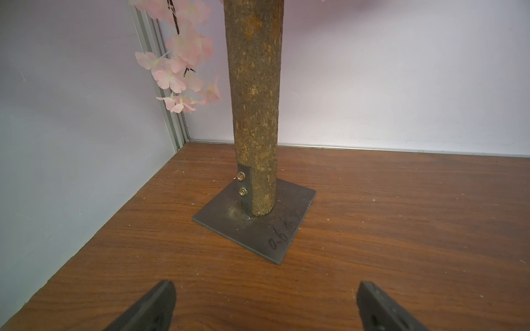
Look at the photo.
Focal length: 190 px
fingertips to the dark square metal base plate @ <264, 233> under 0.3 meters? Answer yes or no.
yes

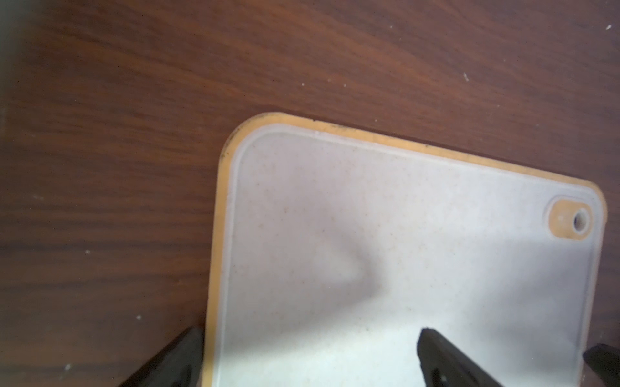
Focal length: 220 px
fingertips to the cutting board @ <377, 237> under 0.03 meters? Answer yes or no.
no

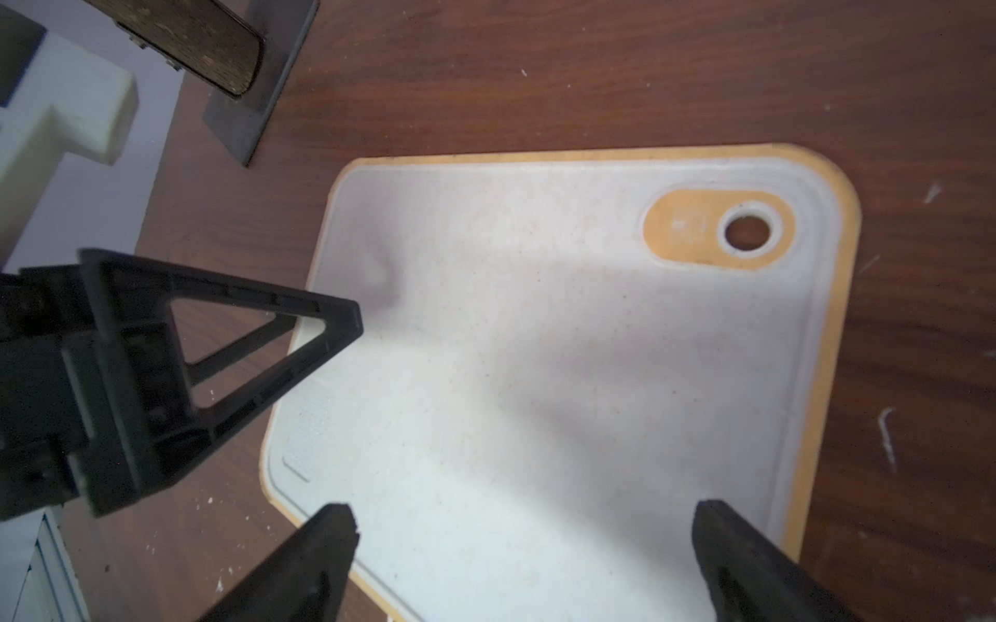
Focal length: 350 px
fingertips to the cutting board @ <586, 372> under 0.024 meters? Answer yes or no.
no

